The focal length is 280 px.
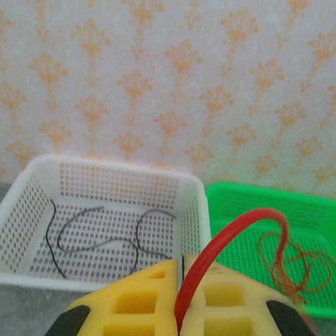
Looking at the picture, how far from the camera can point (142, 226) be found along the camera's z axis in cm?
59.3

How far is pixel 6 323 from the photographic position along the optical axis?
432 millimetres

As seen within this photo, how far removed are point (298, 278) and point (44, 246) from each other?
1.687 feet

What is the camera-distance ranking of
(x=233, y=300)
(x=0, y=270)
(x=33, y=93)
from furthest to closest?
(x=33, y=93)
(x=0, y=270)
(x=233, y=300)

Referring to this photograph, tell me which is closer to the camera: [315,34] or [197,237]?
[315,34]

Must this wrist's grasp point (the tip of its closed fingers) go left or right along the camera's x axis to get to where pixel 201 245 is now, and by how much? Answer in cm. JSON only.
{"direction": "right", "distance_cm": 5.2}

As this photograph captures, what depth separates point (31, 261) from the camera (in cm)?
50.1

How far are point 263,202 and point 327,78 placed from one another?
0.951ft

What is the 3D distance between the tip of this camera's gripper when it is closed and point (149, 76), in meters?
0.412

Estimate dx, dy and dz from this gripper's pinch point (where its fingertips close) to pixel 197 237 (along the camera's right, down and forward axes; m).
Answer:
(0.047, 0.092, 0.406)

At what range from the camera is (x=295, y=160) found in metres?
0.566

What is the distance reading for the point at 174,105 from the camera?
0.492 meters

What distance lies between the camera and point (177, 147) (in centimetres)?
55.5

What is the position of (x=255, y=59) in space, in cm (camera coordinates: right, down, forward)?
(13.9, -17.3, 43.1)

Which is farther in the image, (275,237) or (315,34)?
(275,237)

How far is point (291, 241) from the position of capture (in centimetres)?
62.9

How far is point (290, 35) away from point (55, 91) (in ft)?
1.286

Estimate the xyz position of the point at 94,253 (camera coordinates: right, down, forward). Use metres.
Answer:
(-0.139, 0.163, 0.532)

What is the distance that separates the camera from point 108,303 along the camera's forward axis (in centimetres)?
6.4

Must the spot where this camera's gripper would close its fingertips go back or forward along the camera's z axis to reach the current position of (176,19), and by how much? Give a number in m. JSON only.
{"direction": "forward", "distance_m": 0.305}

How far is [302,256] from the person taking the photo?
23.59 inches

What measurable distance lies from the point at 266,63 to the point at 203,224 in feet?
0.967

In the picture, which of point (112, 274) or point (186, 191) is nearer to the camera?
point (112, 274)

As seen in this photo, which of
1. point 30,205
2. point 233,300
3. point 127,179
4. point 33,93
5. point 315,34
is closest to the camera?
point 233,300

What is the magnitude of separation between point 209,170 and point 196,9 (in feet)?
1.028

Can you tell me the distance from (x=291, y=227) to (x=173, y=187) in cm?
30.9

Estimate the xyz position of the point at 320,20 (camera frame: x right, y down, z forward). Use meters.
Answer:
(0.223, -0.216, 0.388)
